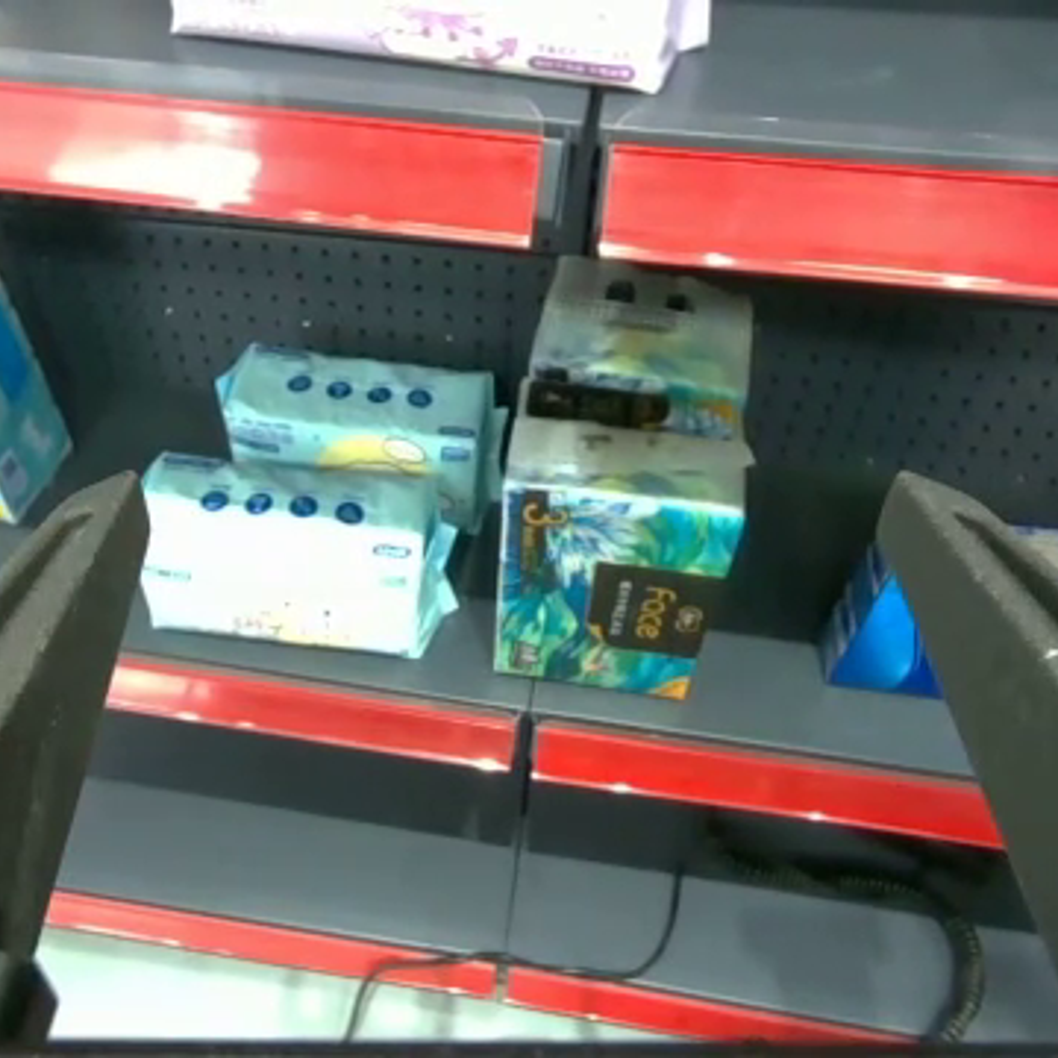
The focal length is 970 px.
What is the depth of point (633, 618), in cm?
59.1
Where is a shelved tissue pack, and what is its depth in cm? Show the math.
Position in the image: (295, 556)
Edges: (289, 642), (307, 467)
Span in the image = √((307 - 289)² + (642 - 467)²) = 176 px
Real span ≈ 12.0 cm
Distance from the camera = focal length · real span / span in the image = 970 · 12.0 / 176 = 66.1 cm
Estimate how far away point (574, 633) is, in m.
0.613
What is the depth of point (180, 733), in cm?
104.4
